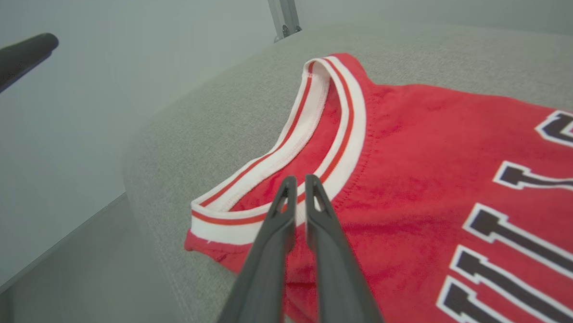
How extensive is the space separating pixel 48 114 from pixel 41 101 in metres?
0.03

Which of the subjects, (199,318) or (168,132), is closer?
(199,318)

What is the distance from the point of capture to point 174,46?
2.195 ft

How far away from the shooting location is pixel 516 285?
84 millimetres

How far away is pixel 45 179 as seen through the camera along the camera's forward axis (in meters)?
0.57

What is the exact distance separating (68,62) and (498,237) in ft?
2.50

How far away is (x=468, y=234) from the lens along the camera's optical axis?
9.8cm

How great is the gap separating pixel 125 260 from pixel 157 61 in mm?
506

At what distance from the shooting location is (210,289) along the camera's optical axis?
0.556 ft

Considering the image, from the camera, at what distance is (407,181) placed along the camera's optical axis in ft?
0.39

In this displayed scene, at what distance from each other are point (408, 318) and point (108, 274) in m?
0.64

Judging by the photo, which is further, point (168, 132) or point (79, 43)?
point (79, 43)

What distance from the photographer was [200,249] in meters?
0.14

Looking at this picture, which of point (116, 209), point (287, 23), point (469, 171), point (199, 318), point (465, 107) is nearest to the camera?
point (469, 171)

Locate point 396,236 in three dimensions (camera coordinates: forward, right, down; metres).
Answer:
(0.109, 0.052, 0.035)

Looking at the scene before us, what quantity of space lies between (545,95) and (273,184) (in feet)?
0.74

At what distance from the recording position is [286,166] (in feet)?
0.56

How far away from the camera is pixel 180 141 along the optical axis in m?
0.30

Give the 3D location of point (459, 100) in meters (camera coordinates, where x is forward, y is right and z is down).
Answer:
(0.139, 0.105, -0.037)

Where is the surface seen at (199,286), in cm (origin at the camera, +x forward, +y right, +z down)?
(17.5, -6.3, 9.2)

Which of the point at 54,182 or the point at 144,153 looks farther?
the point at 54,182

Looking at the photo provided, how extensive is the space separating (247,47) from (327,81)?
733 millimetres

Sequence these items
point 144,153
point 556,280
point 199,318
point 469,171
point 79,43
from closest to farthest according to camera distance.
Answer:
point 556,280 < point 469,171 < point 199,318 < point 144,153 < point 79,43
